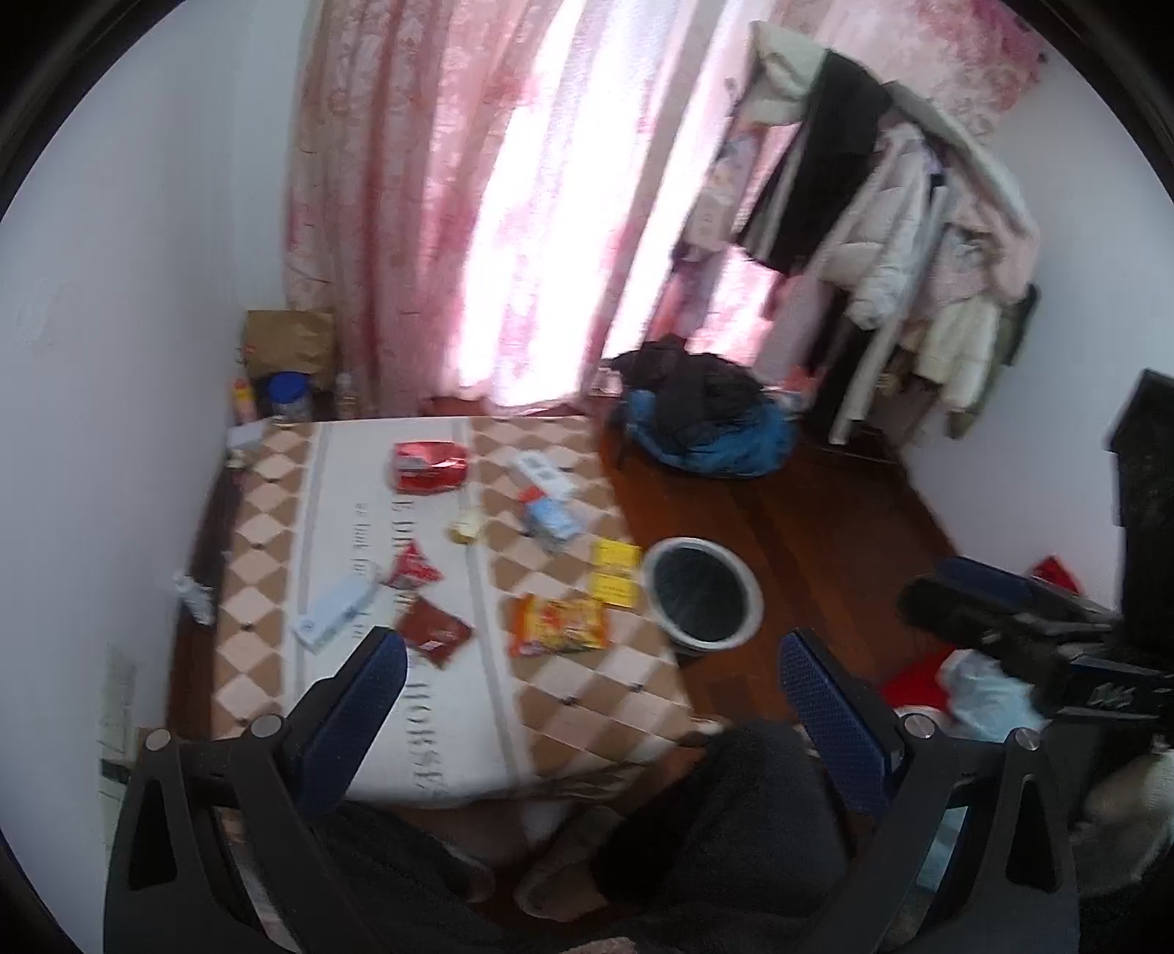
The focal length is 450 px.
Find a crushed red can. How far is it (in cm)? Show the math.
Location: (422, 465)
Edge pixels: (428, 441), (428, 493)
Size in the image = 493 - 441 = 52 px
Real size ≈ 7.1 cm
Depth = focal length * real size / size in the image = 450 * 7.1 / 52 = 61.4 cm
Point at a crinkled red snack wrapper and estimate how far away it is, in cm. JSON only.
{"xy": [413, 571], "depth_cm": 50.5}
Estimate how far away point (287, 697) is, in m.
0.367
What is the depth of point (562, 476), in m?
0.639
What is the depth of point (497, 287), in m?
1.106
